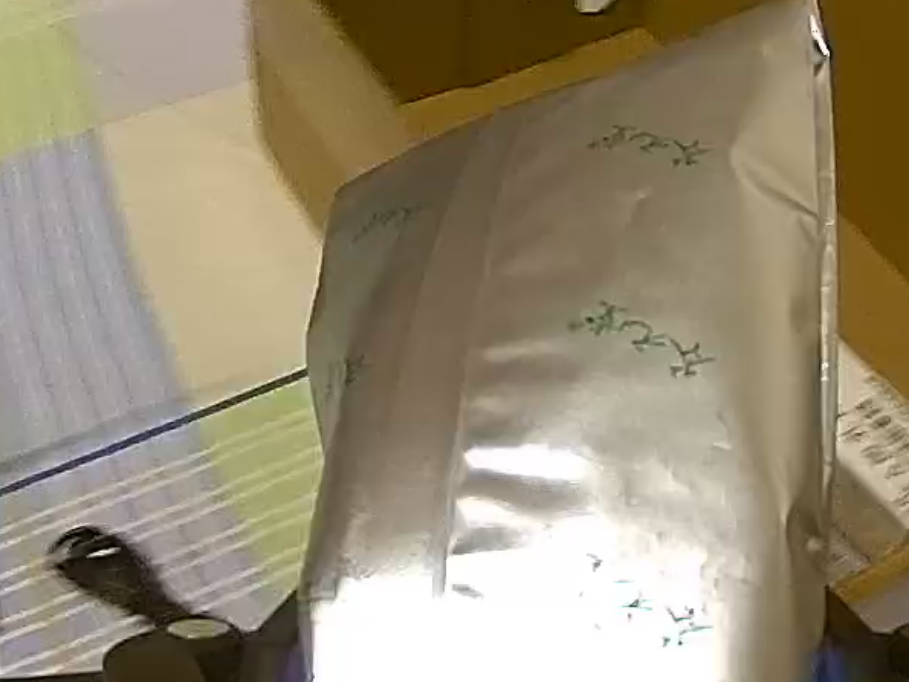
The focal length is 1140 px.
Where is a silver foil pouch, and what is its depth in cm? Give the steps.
Pixel: (578, 306)
Opposite edges: (322, 433), (828, 443)
Apparent size = sqrt((828 - 322)^2 + (443 - 433)^2) = 506 px
Actual size: about 5.5 cm
Depth = focal length * actual size / apparent size = 1140 * 5.5 / 506 = 12.4 cm
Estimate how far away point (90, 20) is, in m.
0.545
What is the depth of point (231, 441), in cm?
39.8
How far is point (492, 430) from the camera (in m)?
0.118
